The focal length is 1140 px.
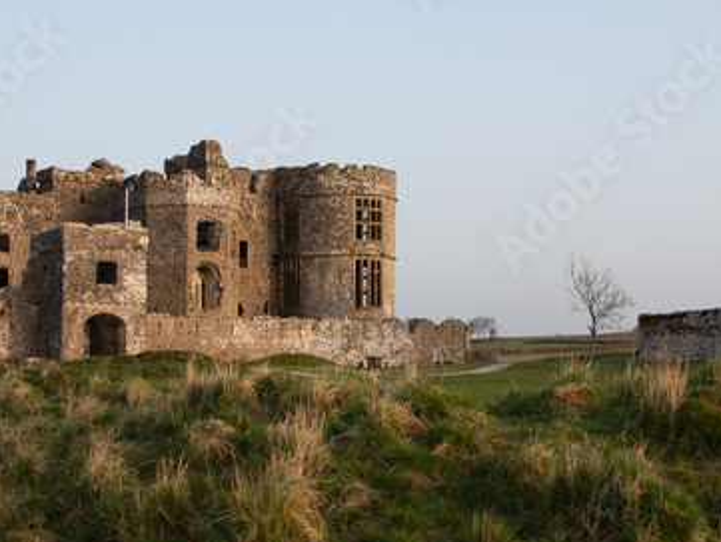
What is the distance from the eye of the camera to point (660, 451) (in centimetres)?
1178

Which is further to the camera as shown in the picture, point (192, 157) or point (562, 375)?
point (192, 157)

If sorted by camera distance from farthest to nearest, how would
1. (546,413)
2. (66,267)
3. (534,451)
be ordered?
(66,267) > (546,413) > (534,451)

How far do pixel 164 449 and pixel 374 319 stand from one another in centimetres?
3426

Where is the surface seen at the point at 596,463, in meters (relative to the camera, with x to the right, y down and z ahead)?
(2.22, 1.79, 10.70)

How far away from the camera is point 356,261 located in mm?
48493

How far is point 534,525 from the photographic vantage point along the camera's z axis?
10.5 metres

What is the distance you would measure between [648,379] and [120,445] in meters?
6.10

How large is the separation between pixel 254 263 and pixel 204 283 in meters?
2.44

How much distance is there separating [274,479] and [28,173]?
154 ft

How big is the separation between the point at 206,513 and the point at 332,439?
1.90 meters

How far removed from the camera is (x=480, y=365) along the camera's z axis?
42691mm

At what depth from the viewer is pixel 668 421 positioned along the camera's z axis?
485 inches

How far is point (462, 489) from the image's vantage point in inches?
440

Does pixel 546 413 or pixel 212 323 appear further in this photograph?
pixel 212 323

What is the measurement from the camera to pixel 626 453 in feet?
36.5

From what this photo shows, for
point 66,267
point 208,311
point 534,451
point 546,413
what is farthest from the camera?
point 208,311

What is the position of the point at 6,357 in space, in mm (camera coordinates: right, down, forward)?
(-11663, 2813, 38043)

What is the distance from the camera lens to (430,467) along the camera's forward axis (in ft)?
38.0

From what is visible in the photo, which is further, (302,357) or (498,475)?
(302,357)

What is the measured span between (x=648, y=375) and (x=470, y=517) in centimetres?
399

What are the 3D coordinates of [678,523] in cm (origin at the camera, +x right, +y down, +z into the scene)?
(278, 219, 997)

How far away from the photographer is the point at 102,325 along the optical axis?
3826 cm
